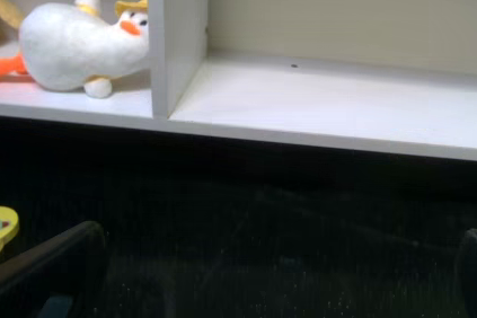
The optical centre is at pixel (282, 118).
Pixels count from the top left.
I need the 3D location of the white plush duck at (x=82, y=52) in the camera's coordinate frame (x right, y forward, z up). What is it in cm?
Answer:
(-16.1, 29.7, 5.4)
